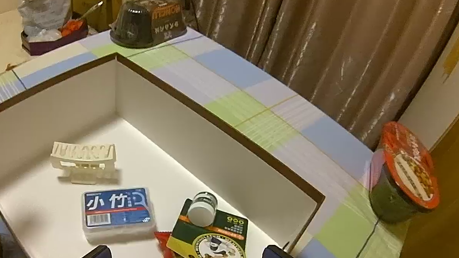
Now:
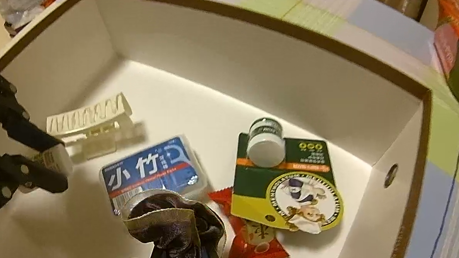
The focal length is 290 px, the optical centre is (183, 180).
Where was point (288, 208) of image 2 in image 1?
[205, 254]
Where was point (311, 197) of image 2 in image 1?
[224, 252]
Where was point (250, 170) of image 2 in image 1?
[187, 224]
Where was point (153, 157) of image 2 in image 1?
[123, 196]
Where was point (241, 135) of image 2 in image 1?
[187, 200]
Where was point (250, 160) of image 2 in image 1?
[188, 218]
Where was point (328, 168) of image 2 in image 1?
[243, 238]
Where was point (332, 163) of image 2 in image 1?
[247, 235]
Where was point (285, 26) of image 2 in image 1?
[237, 134]
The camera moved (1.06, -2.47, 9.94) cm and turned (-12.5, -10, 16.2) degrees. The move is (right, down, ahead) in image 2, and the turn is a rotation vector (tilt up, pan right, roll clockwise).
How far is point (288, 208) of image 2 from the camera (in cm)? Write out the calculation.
Same point in image 1: (205, 254)
Lens distortion: too large to triangulate
Depth ≈ 20.7 cm
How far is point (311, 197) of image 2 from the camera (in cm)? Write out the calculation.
Same point in image 1: (224, 252)
Lens distortion: too large to triangulate
Depth ≈ 21.3 cm
